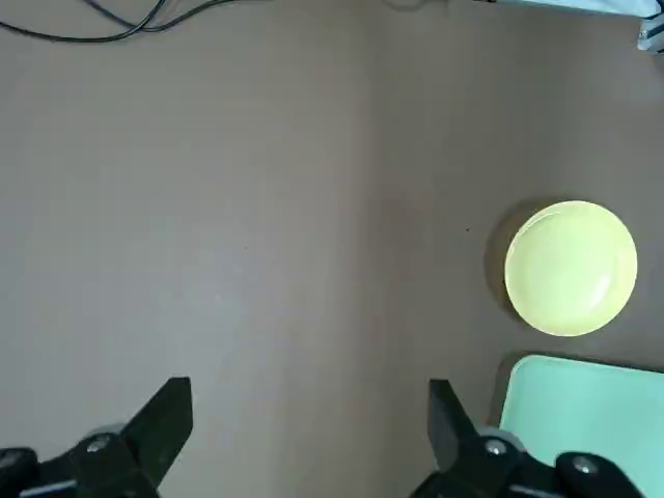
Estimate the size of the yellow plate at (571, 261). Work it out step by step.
True size ≈ 18.4 cm
Edges: (571, 201), (571, 335)
Size in pixels = 335 - 201 = 134 px
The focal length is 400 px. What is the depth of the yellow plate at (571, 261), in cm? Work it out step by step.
Depth = focal length × true size / size in pixels = 400 × 18.4 / 134 = 54.9 cm
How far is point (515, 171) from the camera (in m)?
0.54
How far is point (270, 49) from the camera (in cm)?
51.5
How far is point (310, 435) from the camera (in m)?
0.56
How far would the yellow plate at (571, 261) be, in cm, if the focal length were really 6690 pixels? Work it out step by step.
Depth = focal length × true size / size in pixels = 6690 × 18.4 / 134 = 918.6 cm
